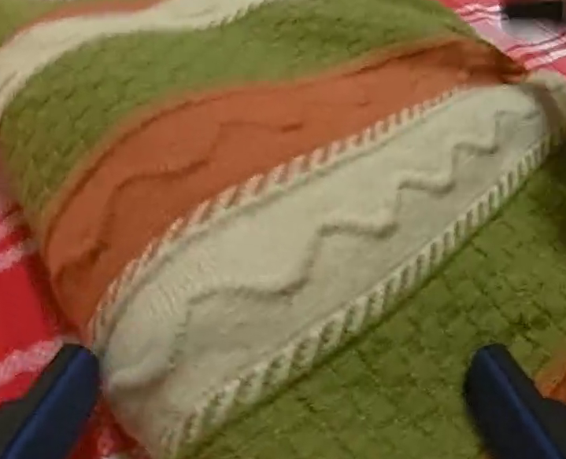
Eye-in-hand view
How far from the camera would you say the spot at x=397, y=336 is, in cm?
roughly 11.0 centimeters
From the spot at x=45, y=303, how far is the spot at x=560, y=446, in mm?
roughly 149 millimeters
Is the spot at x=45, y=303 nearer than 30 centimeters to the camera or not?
yes
